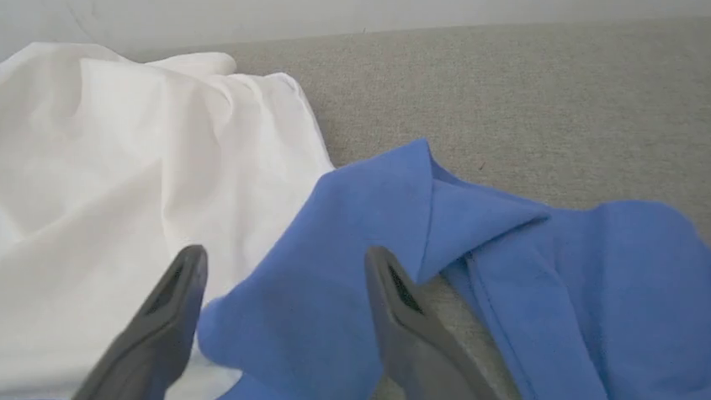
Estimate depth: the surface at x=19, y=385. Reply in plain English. 5.7 inches or so.
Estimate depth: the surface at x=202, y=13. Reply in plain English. 19.7 inches or so.
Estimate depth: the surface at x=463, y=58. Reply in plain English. 12.2 inches or so.
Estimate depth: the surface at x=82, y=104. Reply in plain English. 10.8 inches or so.
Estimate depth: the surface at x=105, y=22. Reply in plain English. 20.4 inches or so.
